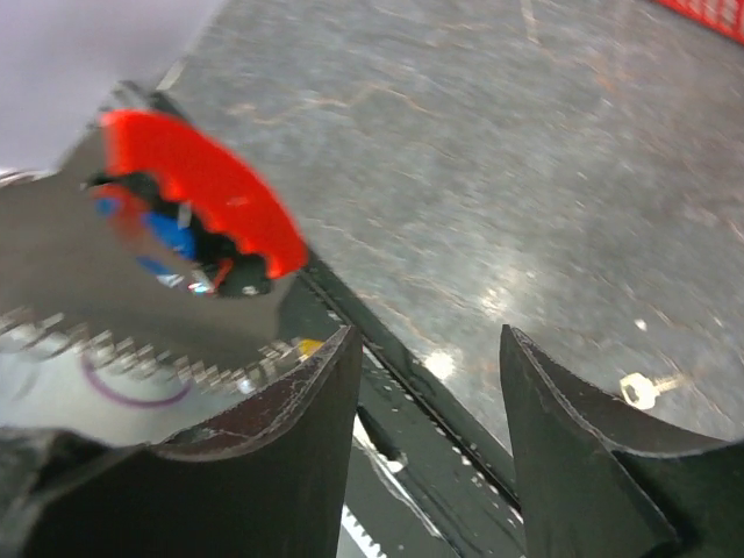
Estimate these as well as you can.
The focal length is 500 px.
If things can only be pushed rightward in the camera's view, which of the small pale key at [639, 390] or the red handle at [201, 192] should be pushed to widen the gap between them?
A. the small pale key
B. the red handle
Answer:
A
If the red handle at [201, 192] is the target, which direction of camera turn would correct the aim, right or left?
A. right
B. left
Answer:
B
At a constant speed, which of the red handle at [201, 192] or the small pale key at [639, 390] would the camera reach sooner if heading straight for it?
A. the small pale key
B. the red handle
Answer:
B
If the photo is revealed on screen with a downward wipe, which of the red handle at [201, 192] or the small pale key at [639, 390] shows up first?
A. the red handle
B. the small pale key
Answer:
A
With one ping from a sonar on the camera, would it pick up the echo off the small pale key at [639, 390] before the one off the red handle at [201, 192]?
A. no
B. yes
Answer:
A
